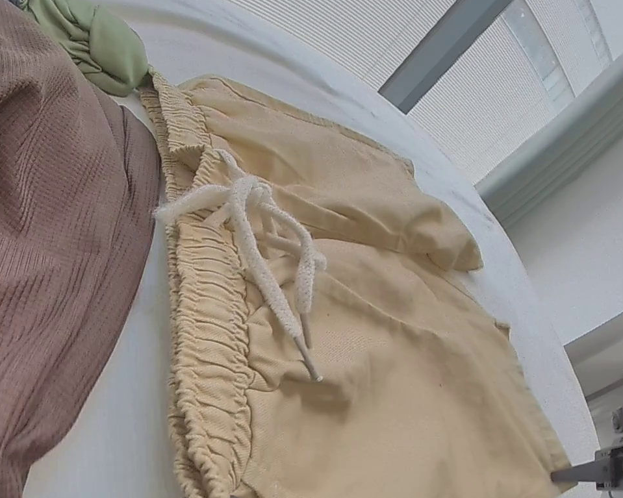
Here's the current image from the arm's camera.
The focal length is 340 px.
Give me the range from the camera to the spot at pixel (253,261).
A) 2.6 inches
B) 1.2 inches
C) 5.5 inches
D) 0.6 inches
C)
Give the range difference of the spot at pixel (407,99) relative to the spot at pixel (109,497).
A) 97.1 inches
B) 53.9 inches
B)
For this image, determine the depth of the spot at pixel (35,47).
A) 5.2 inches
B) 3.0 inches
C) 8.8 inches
A)
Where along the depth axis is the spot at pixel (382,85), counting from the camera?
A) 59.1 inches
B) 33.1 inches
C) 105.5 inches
A)
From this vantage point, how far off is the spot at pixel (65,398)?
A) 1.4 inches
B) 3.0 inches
B)
